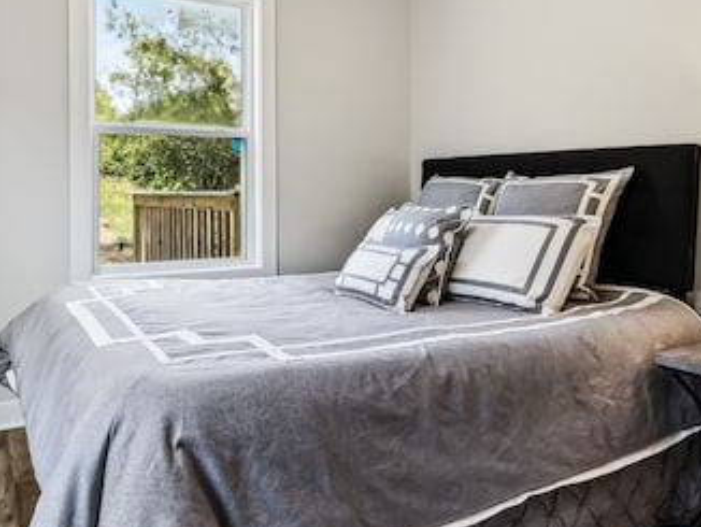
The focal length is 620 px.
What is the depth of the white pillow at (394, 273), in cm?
223.2
